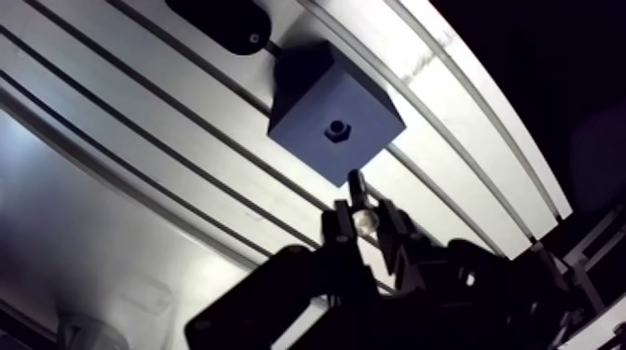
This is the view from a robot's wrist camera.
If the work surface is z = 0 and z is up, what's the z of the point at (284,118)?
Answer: It's 7.1cm up.
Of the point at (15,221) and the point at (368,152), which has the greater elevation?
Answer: The point at (368,152) is higher.
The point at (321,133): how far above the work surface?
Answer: Its height is 7.0cm.
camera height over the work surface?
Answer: The camera is at 30.6cm.
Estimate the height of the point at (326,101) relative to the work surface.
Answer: Its height is 7.1cm.
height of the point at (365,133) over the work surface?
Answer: Its height is 7.1cm.
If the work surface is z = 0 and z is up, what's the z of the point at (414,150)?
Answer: Its height is 0.0cm.
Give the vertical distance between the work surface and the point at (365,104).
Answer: It's 7.1cm up.
